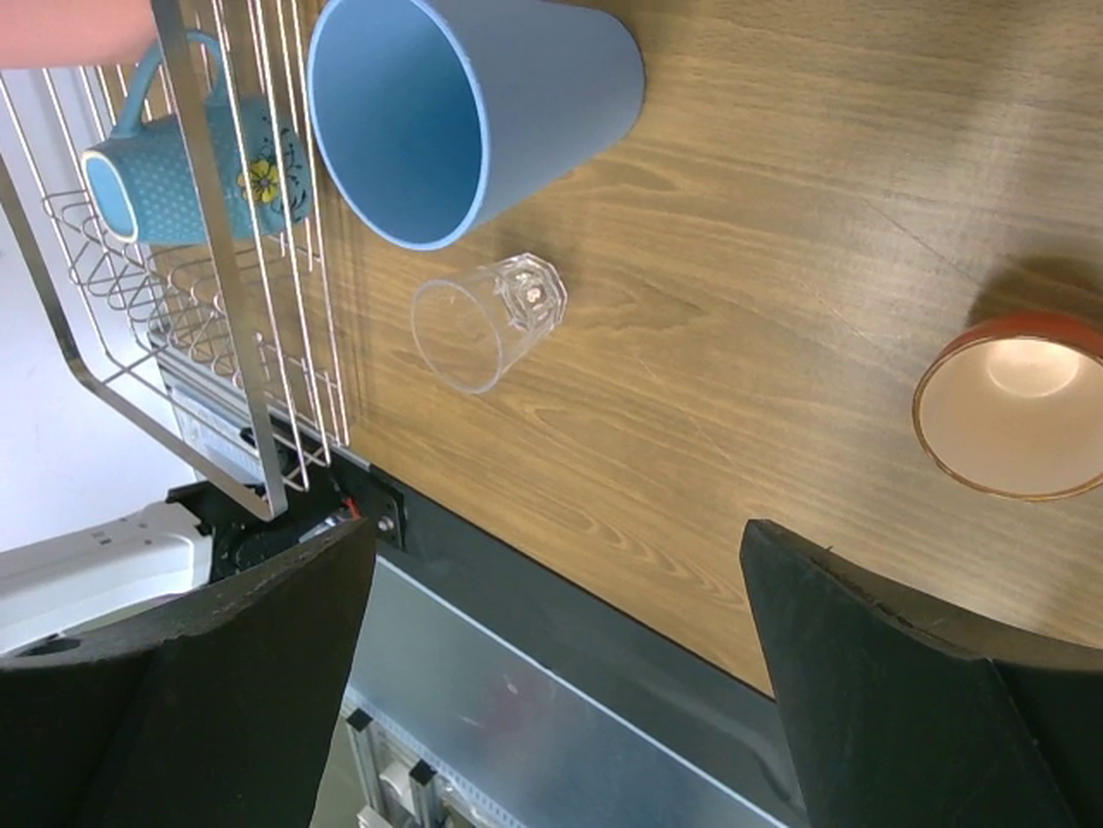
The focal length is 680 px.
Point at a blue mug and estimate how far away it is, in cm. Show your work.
Position in the image: (454, 107)
Endpoints: (314, 125), (631, 125)
Span in pixels = 631 − 314 = 317 px
Actual span ≈ 13.7 cm
Distance from the camera = focal length × actual span / span in pixels = 680 × 13.7 / 317 = 29.4 cm
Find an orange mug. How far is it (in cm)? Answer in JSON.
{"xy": [1009, 401], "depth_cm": 27.4}
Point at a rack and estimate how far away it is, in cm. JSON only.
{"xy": [243, 309], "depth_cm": 40.3}
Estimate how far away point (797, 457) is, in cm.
34.9
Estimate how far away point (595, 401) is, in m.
0.415
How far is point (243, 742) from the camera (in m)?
0.087
